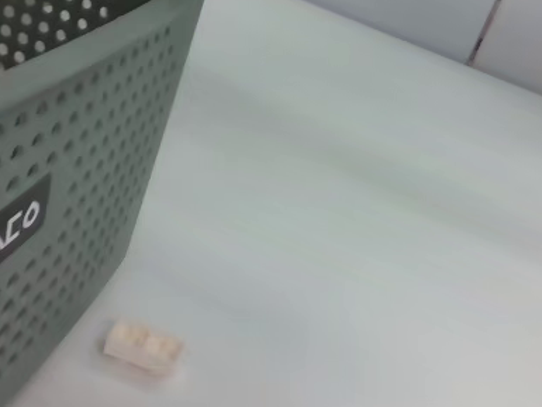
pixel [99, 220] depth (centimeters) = 32.6
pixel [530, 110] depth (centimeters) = 78.1
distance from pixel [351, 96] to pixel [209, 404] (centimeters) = 38.1
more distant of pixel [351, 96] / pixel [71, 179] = pixel [351, 96]
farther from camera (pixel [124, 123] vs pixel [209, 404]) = pixel [209, 404]
